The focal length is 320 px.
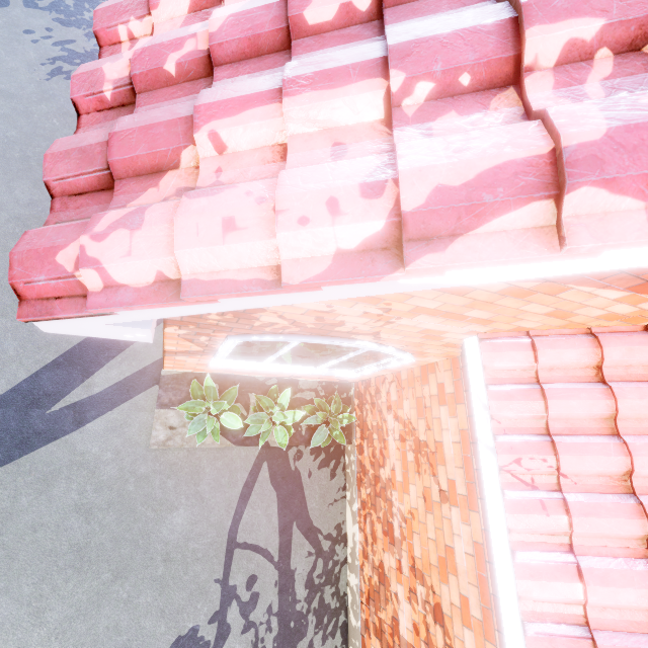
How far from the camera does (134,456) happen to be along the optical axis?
4.16 meters

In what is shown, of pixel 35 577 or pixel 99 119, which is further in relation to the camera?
pixel 35 577

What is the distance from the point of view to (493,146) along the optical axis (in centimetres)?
95

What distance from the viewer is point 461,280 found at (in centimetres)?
107

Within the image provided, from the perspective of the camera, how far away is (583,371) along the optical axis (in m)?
2.45

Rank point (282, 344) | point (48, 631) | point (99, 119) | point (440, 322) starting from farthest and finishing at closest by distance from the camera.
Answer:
point (48, 631) > point (282, 344) > point (440, 322) > point (99, 119)

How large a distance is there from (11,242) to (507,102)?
18.7ft

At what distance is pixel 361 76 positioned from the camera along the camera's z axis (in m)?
1.19

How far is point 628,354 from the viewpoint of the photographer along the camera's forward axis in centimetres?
235

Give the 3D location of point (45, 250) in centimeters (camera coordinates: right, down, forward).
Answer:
(-120, -32, 139)

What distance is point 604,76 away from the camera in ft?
3.28

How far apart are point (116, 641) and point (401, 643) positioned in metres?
3.20

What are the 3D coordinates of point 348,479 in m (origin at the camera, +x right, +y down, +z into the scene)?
(0.40, 2.49, 5.19)

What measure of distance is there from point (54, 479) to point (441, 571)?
4444 mm

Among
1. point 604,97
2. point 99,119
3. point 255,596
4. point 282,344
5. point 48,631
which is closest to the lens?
point 604,97

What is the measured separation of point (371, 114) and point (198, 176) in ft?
2.42

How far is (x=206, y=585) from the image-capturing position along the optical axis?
13.5 feet

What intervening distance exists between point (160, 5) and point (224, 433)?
4.25m

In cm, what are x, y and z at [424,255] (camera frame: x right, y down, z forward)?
(30, -21, 98)

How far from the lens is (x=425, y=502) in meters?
3.66

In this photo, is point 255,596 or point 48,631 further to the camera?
point 255,596

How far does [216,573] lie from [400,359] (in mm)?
3646

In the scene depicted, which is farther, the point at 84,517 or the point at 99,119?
the point at 84,517
